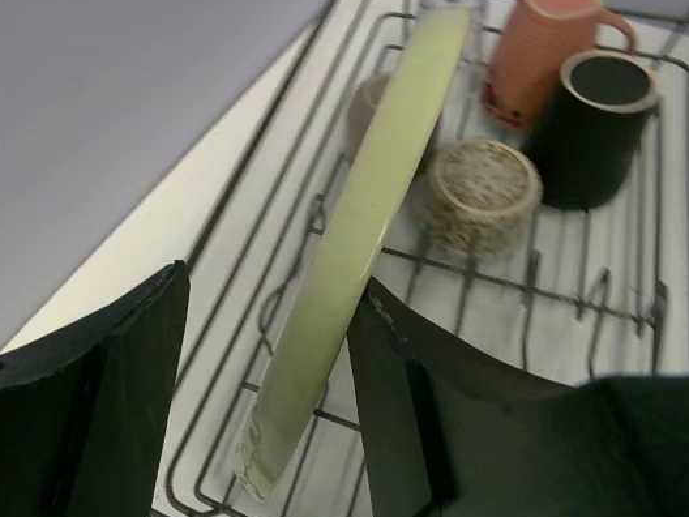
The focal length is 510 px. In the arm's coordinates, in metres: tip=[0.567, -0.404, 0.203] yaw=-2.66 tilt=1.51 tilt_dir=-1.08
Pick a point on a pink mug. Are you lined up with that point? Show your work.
Pink mug: pixel (557, 13)
Spot straight below the gripper: (308, 425)
Offset right in the image ~ 0.162 m
Offset up in the image ~ 0.206 m
Image right, in the arm's axes = (cos(yaw), sin(yaw)) = (cos(-2.66), sin(-2.66)) = (-0.886, -0.463)
Image up, in the arm's axes = (-sin(yaw), cos(yaw)) = (0.463, -0.886)
Move = offset right * image right + offset up * image up = 0.162 * (-0.886, -0.463) + 0.206 * (0.463, -0.886) = (-0.048, -0.258) m
New position = tip + move = (0.567, -0.404) + (-0.048, -0.258) = (0.519, -0.662) m
Length of the move = sqrt((-0.048)**2 + (-0.258)**2) = 0.262 m
Lined up (within 0.02 m)? 0.262 >= 0.02, so no
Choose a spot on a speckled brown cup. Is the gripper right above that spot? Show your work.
Speckled brown cup: pixel (476, 200)
Spot straight below the gripper: (308, 425)
Offset right in the image ~ 0.103 m
Offset up in the image ~ 0.107 m
Image right, in the arm's axes = (cos(yaw), sin(yaw)) = (cos(-2.66), sin(-2.66)) = (-0.886, -0.463)
Image up, in the arm's axes = (-sin(yaw), cos(yaw)) = (0.463, -0.886)
Move = offset right * image right + offset up * image up = 0.103 * (-0.886, -0.463) + 0.107 * (0.463, -0.886) = (-0.042, -0.142) m
New position = tip + move = (0.567, -0.404) + (-0.042, -0.142) = (0.525, -0.546) m
Length of the move = sqrt((-0.042)**2 + (-0.142)**2) = 0.148 m
Lined up (within 0.02 m)? 0.148 >= 0.02, so no
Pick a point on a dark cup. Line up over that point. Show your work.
Dark cup: pixel (581, 144)
Spot straight below the gripper: (308, 425)
Offset right in the image ~ 0.164 m
Offset up in the image ~ 0.132 m
Image right, in the arm's axes = (cos(yaw), sin(yaw)) = (cos(-2.66), sin(-2.66)) = (-0.886, -0.463)
Image up, in the arm's axes = (-sin(yaw), cos(yaw)) = (0.463, -0.886)
Move = offset right * image right + offset up * image up = 0.164 * (-0.886, -0.463) + 0.132 * (0.463, -0.886) = (-0.084, -0.193) m
New position = tip + move = (0.567, -0.404) + (-0.084, -0.193) = (0.483, -0.597) m
Length of the move = sqrt((-0.084)**2 + (-0.193)**2) = 0.210 m
Lined up before the move (within 0.02 m)? 0.210 >= 0.02, so no
